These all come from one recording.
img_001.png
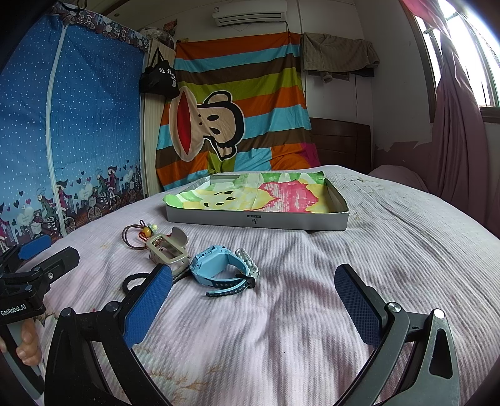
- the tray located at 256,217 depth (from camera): 316 mm.
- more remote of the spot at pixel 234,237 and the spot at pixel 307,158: The spot at pixel 307,158.
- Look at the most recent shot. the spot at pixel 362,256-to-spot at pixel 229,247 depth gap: 66 mm.
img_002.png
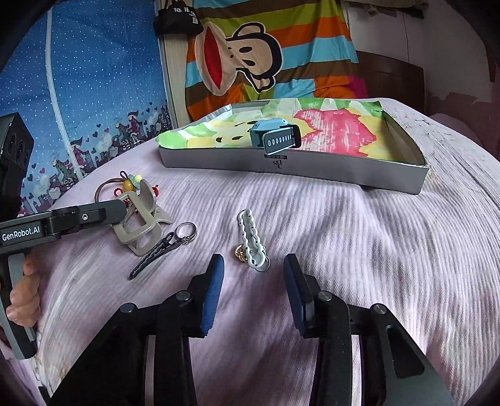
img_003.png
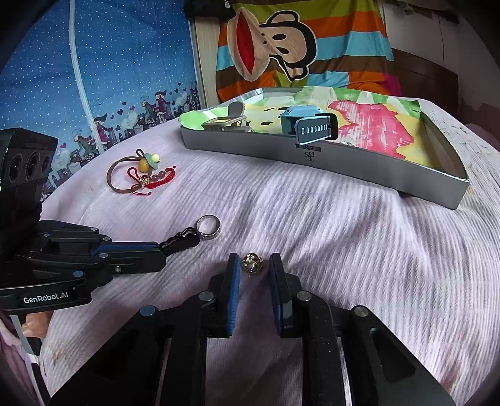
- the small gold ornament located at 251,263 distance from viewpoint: 114 mm.
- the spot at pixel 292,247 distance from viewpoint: 115 mm.
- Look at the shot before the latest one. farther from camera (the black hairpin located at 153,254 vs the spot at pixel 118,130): The spot at pixel 118,130.
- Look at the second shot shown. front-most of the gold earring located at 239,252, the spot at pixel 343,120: The gold earring located at 239,252.
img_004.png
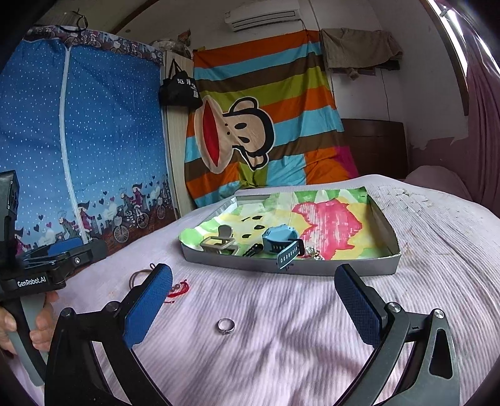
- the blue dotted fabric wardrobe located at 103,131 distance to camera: 702 mm.
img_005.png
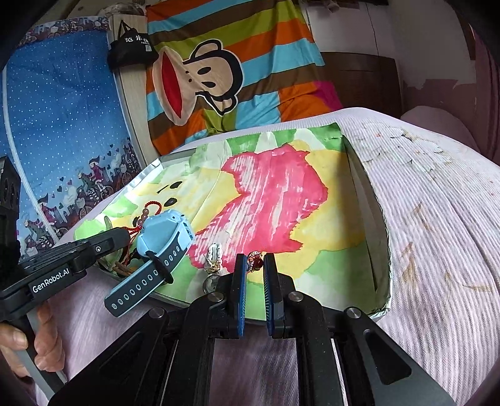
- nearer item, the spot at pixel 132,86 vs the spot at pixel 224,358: The spot at pixel 224,358.
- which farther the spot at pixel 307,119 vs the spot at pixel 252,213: The spot at pixel 307,119.
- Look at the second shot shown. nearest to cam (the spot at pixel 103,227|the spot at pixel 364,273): The spot at pixel 364,273.
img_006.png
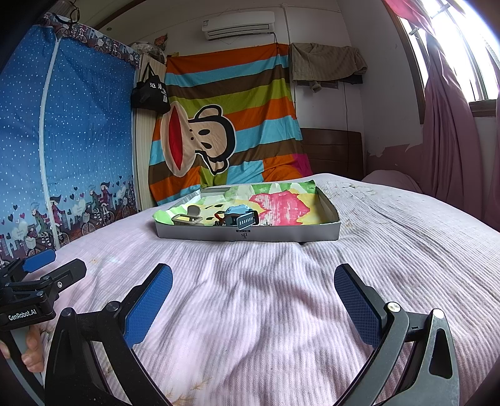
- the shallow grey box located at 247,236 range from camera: 315 mm.
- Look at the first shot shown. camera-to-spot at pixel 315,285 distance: 197 mm.
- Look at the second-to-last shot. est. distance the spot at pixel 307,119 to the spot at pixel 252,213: 279 mm.
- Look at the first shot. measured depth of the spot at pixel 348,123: 1508 mm.
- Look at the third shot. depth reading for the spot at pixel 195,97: 1051 mm.
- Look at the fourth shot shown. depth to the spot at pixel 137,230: 956 mm.
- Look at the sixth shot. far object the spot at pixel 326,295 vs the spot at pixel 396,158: The spot at pixel 396,158.
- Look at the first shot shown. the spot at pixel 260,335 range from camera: 150 mm.
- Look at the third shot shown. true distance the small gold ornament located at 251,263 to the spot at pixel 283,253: 20 mm.
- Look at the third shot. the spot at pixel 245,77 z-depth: 1081 mm.
